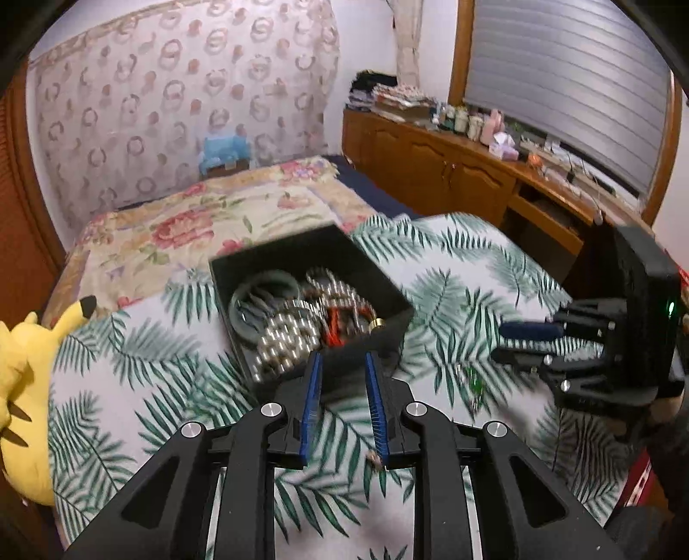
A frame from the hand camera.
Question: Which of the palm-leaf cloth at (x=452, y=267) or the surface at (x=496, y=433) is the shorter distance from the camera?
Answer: The surface at (x=496, y=433)

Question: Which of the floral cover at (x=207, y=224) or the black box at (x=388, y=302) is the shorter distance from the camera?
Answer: The black box

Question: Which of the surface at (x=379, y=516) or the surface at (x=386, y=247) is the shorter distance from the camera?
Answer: The surface at (x=379, y=516)

